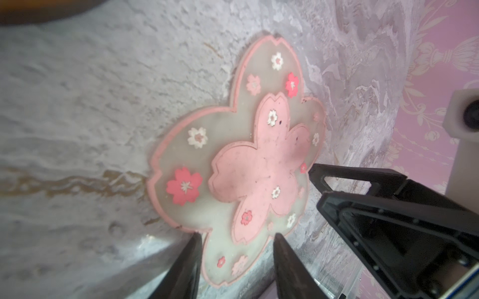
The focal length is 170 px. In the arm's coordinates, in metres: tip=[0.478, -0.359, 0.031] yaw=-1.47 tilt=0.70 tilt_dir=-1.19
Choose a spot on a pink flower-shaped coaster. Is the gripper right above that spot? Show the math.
Pink flower-shaped coaster: pixel (233, 160)
Spot straight below the gripper: (221, 228)
Error right in the image ~ 0.009 m
Error up in the image ~ 0.041 m
Image right, in the arm's axes = (cos(yaw), sin(yaw)) = (cos(-1.47), sin(-1.47)) = (0.101, -0.995)
Image up, in the arm's axes = (-sin(yaw), cos(yaw)) = (0.995, 0.101)
Move = error right * image right + error up * image up = 0.009 * (0.101, -0.995) + 0.041 * (0.995, 0.101) = (0.042, -0.005) m
Goal = tip + move = (0.478, -0.359) + (0.042, -0.005) = (0.520, -0.364) m
Length of the move = sqrt(0.042**2 + (-0.005)**2) = 0.042 m
Lined up (within 0.02 m)? 0.042 >= 0.02, so no
